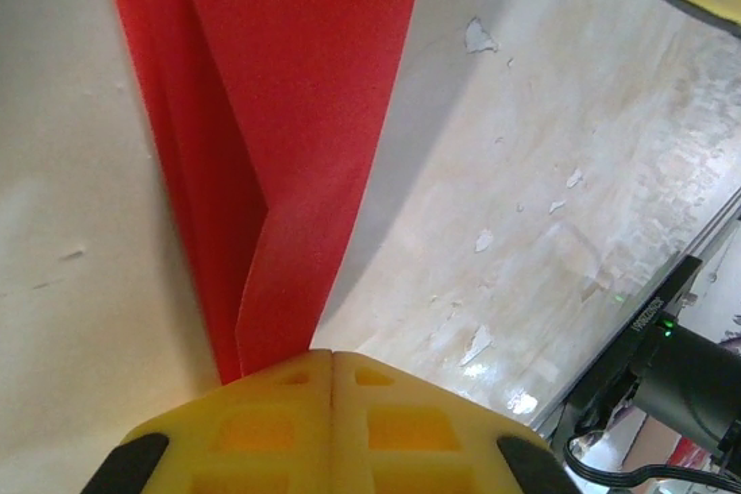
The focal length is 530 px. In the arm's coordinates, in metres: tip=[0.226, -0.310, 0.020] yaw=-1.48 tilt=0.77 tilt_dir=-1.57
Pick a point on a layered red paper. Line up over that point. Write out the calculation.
Layered red paper: at (265, 19)
Spot straight below the gripper: (308, 359)
Offset right in the image ≈ -0.008 m
Offset up in the image ≈ 0.063 m
Image right, in the arm's axes = (cos(yaw), sin(yaw)) = (cos(-1.48), sin(-1.48)) = (0.091, -0.996)
Image up, in the arm's axes = (-sin(yaw), cos(yaw)) = (0.996, 0.091)
Move = offset right × image right + offset up × image up = -0.008 × (0.091, -0.996) + 0.063 × (0.996, 0.091) = (0.062, 0.014) m
New position = tip + move = (0.226, -0.310) + (0.062, 0.014) = (0.288, -0.296) m
Length of the move = √(0.062² + 0.014²) = 0.064 m
Lined up before moving (within 0.02 m)? 0.064 ≥ 0.02, so no
